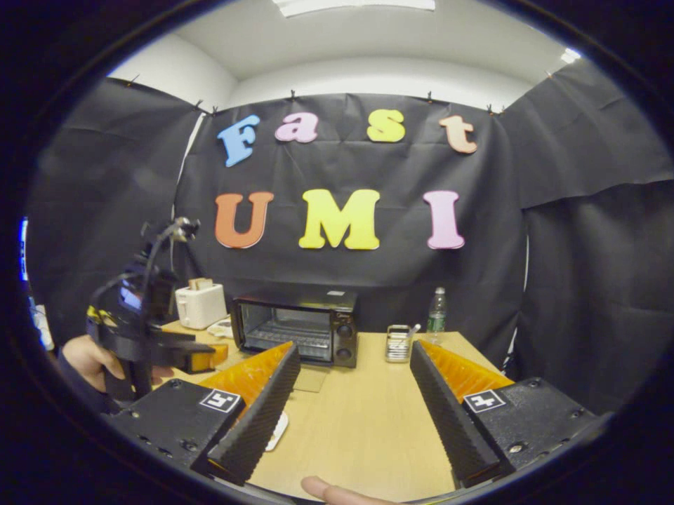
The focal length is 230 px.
Prompt: which of the point at x=184, y=178 and the point at x=305, y=418 does the camera see from farther away
Response: I'd go with the point at x=184, y=178.

Prompt: how far away is the point at x=194, y=170 from the camera in this shot
Measure in mm.
Response: The depth is 925 millimeters.

Prompt: How far is the point at x=267, y=226 from where the picture was taken? Measure in mm.
Response: 1000 millimeters or so.

Prompt: What is the distance between the camera and the point at x=311, y=175? Measure in mm.
Response: 1013 millimeters.

Prompt: How far off is the point at x=184, y=178 from the point at x=267, y=226? Measure in mm.
Response: About 570 millimeters.

Prompt: How far is the point at x=201, y=183 from where the picture was taken? Measure in mm.
Response: Roughly 940 millimeters from the viewpoint.

Prompt: What's the distance from my viewpoint to the point at x=521, y=367? Measure in mm.
Response: About 682 millimeters from the camera.

